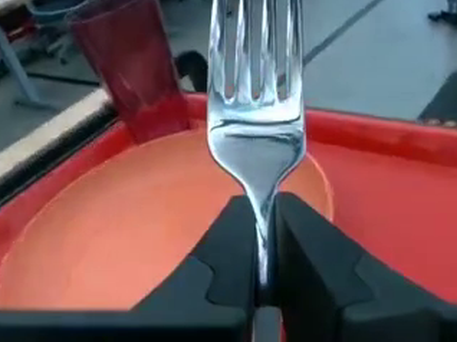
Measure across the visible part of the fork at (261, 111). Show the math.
True size ≈ 2.3 cm
Edges: (207, 111), (303, 111)
Size in the image = 303 - 207 = 96 px
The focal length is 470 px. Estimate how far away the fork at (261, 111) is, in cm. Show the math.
Distance = focal length × true size / size in the image = 470 × 2.3 / 96 = 11.3 cm
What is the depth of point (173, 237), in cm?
36.0
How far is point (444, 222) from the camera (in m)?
0.297
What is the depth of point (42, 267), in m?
0.349
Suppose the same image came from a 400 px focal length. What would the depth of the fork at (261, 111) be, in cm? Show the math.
Distance = focal length × true size / size in the image = 400 × 2.3 / 96 = 9.6 cm
